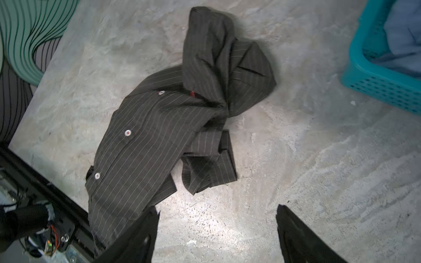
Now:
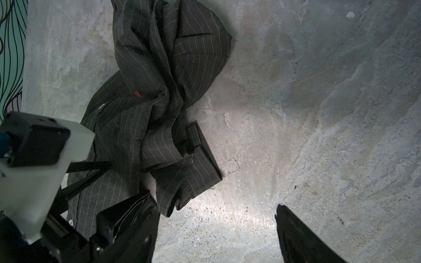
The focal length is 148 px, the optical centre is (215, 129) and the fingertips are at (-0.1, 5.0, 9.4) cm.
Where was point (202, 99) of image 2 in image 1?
[238, 116]
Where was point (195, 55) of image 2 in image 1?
[247, 85]
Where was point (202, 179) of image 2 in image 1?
[221, 175]
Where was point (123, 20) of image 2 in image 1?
[206, 40]
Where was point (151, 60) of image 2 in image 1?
[217, 77]
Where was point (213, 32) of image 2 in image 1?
[265, 76]
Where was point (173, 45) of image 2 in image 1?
[232, 71]
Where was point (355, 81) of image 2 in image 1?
[345, 145]
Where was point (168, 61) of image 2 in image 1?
[227, 82]
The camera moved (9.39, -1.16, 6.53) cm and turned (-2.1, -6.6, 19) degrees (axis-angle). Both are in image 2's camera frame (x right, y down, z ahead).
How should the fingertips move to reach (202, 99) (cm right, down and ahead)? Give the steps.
Match in image 1: (238, 116)
Lens distortion: small
With the camera's turn undone = (238, 116) rotated by (2.1, 6.6, -19) degrees = (249, 100)
Disparity in x = 249 - 202 = 47 px
Pixels from centre = 249 - 215 = 34 px
Depth = (focal length × move right - pixels from centre × move ahead) / disparity = (148 × 9.39 - 34 × 6.53) / 47 = (1389.72 - 222.02) / 47 = 1167.7 / 47 = 24.8 cm
Right of the camera ≈ -2.3 cm
Down from the camera ≈ -4.7 cm
Offset = (right, down, depth) - fingertips = (-2.3, -4.7, 24.8) - (-0.1, 5.0, 9.4) = (-2.2, -9.7, 15.4) cm
If I closed now, would that point be between the fingertips? no
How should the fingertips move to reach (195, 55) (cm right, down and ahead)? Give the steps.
Match in image 1: (247, 85)
Lens distortion: small
With the camera's turn undone = (247, 85) rotated by (2.1, 6.6, -19) degrees = (248, 67)
Disparity in x = 248 - 195 = 53 px
Pixels from centre = 248 - 215 = 33 px
Depth = (focal length × move right - pixels from centre × move ahead) / disparity = (148 × 9.39 - 33 × 6.53) / 53 = (1389.72 - 215.49) / 53 = 1174.23 / 53 = 22.2 cm
Right of the camera ≈ -3.0 cm
Down from the camera ≈ -10.4 cm
Offset = (right, down, depth) - fingertips = (-3.0, -10.4, 22.2) - (-0.1, 5.0, 9.4) = (-2.9, -15.4, 12.8) cm
If I closed now, would that point be between the fingertips? no
